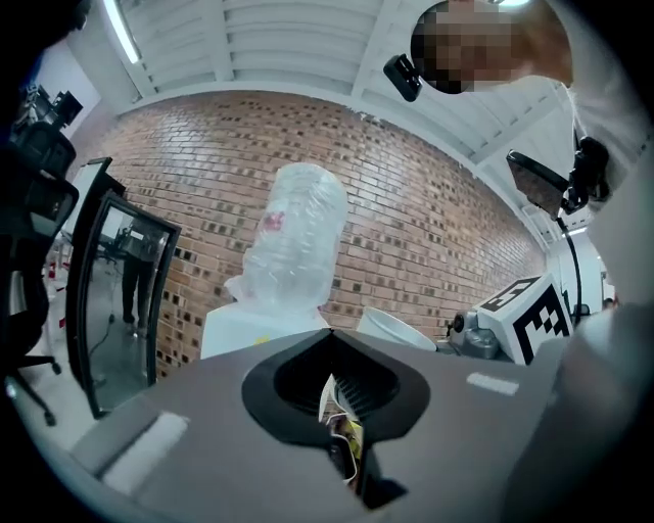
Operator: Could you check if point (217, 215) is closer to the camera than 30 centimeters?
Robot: No
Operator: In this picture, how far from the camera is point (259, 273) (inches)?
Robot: The camera is 13.5 inches from point (259, 273).
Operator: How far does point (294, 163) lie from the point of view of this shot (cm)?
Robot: That's 40.4 centimeters.
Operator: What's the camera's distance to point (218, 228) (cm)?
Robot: About 66.6 centimeters from the camera.
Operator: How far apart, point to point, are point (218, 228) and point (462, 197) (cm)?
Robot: About 179.0 centimeters apart.
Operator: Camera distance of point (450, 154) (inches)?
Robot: Around 44.7 inches.
